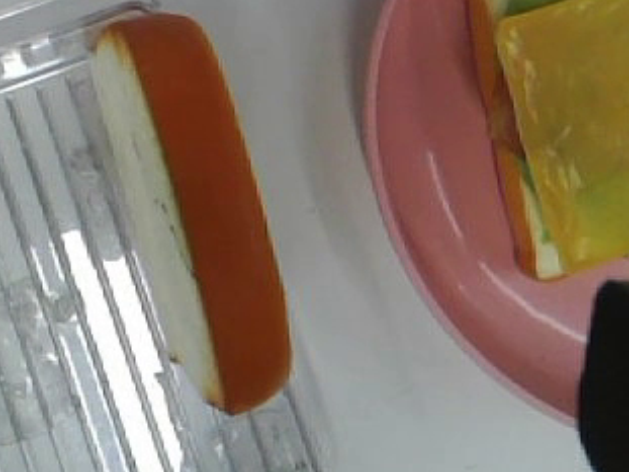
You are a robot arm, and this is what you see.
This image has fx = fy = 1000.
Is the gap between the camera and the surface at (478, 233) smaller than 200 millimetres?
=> No.
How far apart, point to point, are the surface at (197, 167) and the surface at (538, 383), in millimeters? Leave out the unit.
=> 177
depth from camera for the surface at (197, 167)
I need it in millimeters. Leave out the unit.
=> 213
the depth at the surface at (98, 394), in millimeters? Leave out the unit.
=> 348
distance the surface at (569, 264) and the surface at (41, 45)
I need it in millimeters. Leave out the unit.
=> 188
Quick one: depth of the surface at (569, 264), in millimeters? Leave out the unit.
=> 330
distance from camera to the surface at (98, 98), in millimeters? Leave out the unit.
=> 337
